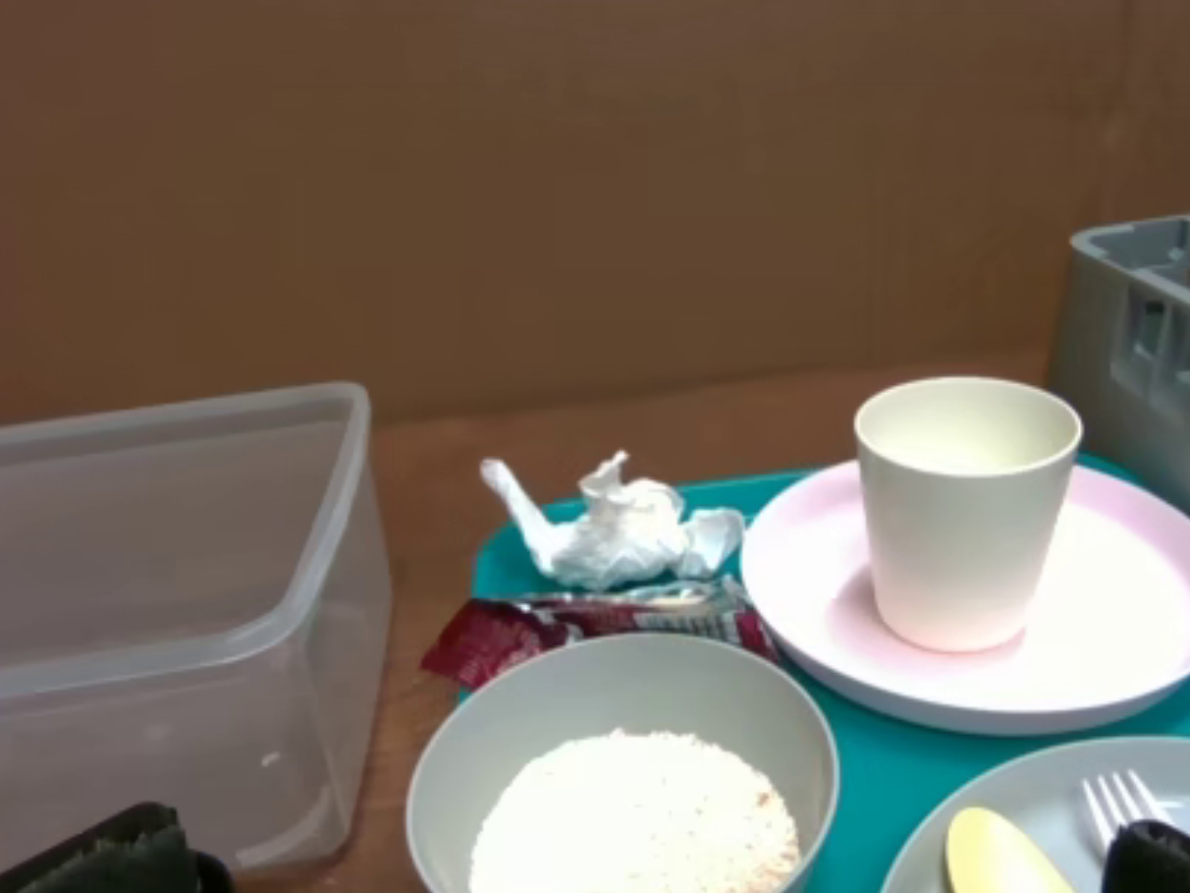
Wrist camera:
1. how long is the cup at <964, 440> actually, not in the image
Reply in plain English.
Along its longest axis, the cup at <964, 440> measures 0.101 metres.
